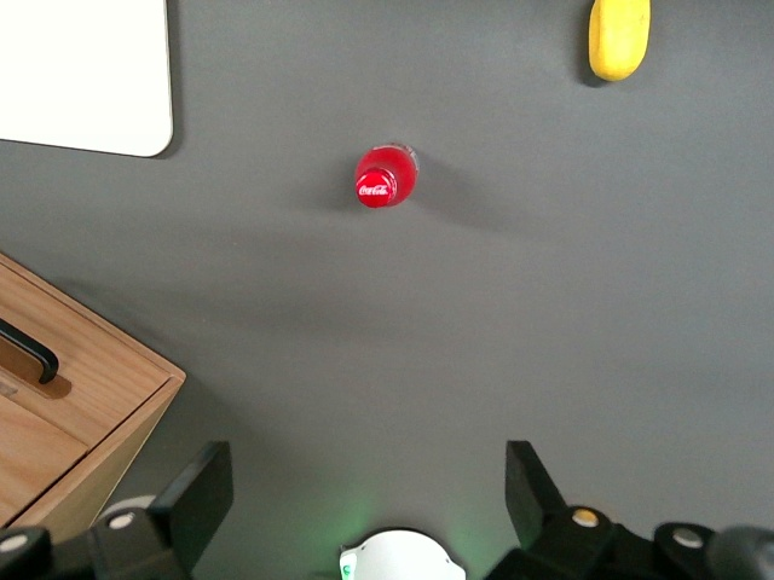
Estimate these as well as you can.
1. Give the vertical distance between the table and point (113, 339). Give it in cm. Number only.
2.4
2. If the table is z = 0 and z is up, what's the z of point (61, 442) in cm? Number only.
17.1
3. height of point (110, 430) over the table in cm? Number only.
13.1
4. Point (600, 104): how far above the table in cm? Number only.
0.0
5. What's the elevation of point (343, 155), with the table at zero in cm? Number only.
0.0
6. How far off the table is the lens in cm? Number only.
51.5
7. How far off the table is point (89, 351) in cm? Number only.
5.9
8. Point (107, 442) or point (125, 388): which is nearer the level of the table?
point (125, 388)
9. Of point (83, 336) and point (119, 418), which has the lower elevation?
point (83, 336)
